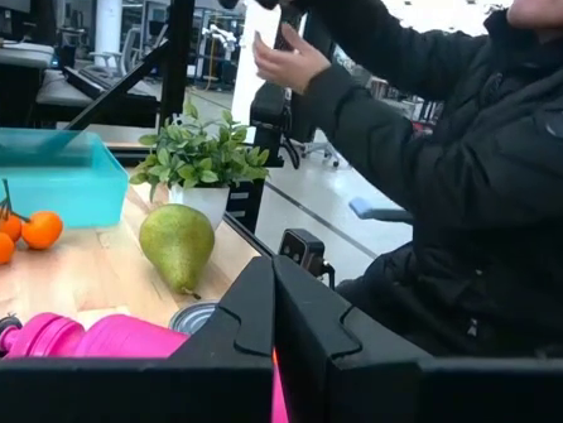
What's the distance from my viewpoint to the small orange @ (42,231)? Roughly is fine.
About 436mm from the camera.
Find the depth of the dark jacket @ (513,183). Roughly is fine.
Roughly 436mm.
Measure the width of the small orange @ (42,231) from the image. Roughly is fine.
Close to 43mm.
